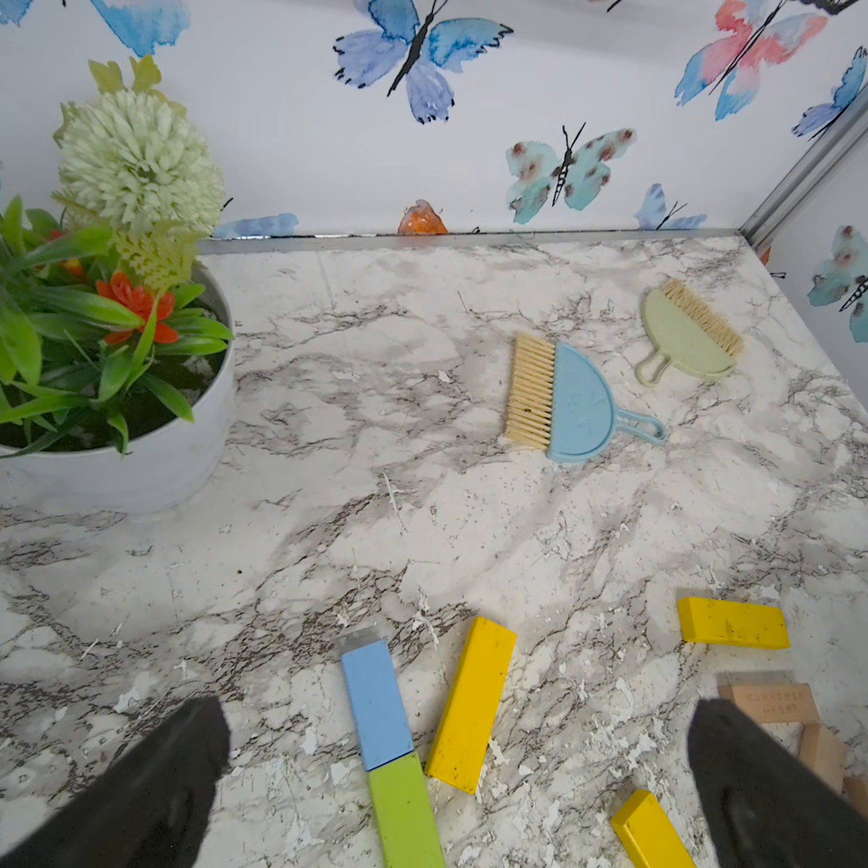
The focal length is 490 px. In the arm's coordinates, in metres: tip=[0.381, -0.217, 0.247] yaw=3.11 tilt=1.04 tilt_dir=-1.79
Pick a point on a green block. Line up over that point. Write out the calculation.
Green block: pixel (406, 818)
Where the gripper would land: (337, 744)
Offset right in the picture ~ 0.040 m
Offset up in the picture ~ -0.033 m
Picture right, in the arm's axes = (cos(yaw), sin(yaw)) = (cos(3.11), sin(3.11)) = (-1.000, 0.032)
Picture up, in the arm's axes = (-sin(yaw), cos(yaw)) = (-0.032, -1.000)
Move = offset right * picture right + offset up * picture up = 0.040 * (-1.000, 0.032) + (-0.033) * (-0.032, -1.000) = (-0.039, 0.034) m
Target = tip + move = (0.381, -0.217) + (-0.039, 0.034) = (0.342, -0.183) m
Distance to move = sqrt((-0.039)**2 + 0.034**2) = 0.052 m
Already lined up (within 0.02 m)? 0.052 >= 0.02, so no
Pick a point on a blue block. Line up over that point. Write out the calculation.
Blue block: pixel (377, 703)
Where the gripper would land: (337, 744)
Offset right in the picture ~ 0.019 m
Offset up in the picture ~ 0.020 m
Picture right, in the arm's axes = (cos(yaw), sin(yaw)) = (cos(3.11), sin(3.11)) = (-1.000, 0.032)
Picture up, in the arm's axes = (-sin(yaw), cos(yaw)) = (-0.032, -1.000)
Move = offset right * picture right + offset up * picture up = 0.019 * (-1.000, 0.032) + 0.020 * (-0.032, -1.000) = (-0.020, -0.019) m
Target = tip + move = (0.381, -0.217) + (-0.020, -0.019) = (0.361, -0.236) m
Distance to move = sqrt((-0.020)**2 + (-0.019)**2) = 0.028 m
Already lined up (within 0.02 m)? 0.028 >= 0.02, so no
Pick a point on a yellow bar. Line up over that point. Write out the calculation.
Yellow bar: pixel (478, 688)
Where the gripper would land: (337, 744)
Offset right in the picture ~ 0.082 m
Offset up in the picture ~ 0.029 m
Picture right, in the arm's axes = (cos(yaw), sin(yaw)) = (cos(3.11), sin(3.11)) = (-1.000, 0.032)
Picture up, in the arm's axes = (-sin(yaw), cos(yaw)) = (-0.032, -1.000)
Move = offset right * picture right + offset up * picture up = 0.082 * (-1.000, 0.032) + 0.029 * (-0.032, -1.000) = (-0.083, -0.026) m
Target = tip + move = (0.381, -0.217) + (-0.083, -0.026) = (0.298, -0.243) m
Distance to move = sqrt((-0.083)**2 + (-0.026)**2) = 0.087 m
Already lined up (within 0.02 m)? 0.087 >= 0.02, so no
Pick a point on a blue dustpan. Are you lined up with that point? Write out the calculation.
Blue dustpan: pixel (589, 417)
Where the gripper would land: (337, 744)
Offset right in the picture ~ 0.197 m
Offset up in the picture ~ 0.242 m
Picture right, in the arm's axes = (cos(yaw), sin(yaw)) = (cos(3.11), sin(3.11)) = (-1.000, 0.032)
Picture up, in the arm's axes = (-sin(yaw), cos(yaw)) = (-0.032, -1.000)
Move = offset right * picture right + offset up * picture up = 0.197 * (-1.000, 0.032) + 0.242 * (-0.032, -1.000) = (-0.205, -0.236) m
Target = tip + move = (0.381, -0.217) + (-0.205, -0.236) = (0.176, -0.453) m
Distance to move = sqrt((-0.205)**2 + (-0.236)**2) = 0.313 m
Lined up (within 0.02 m)? 0.313 >= 0.02, so no
